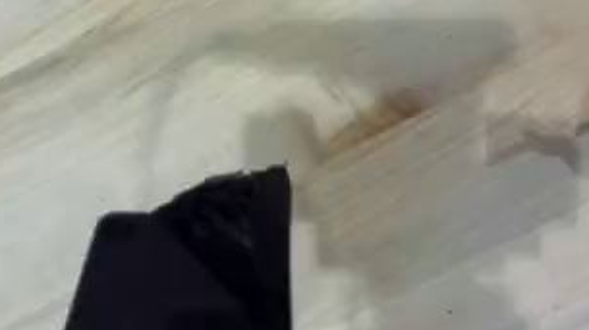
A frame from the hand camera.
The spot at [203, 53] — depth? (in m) 0.421 m.
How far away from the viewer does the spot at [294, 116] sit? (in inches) 16.6 in.
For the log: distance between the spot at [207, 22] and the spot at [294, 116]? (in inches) 3.0 in.
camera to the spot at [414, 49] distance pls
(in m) 0.413 m.
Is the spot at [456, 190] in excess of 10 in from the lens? Yes.
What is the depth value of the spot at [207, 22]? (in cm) 42.0 cm.
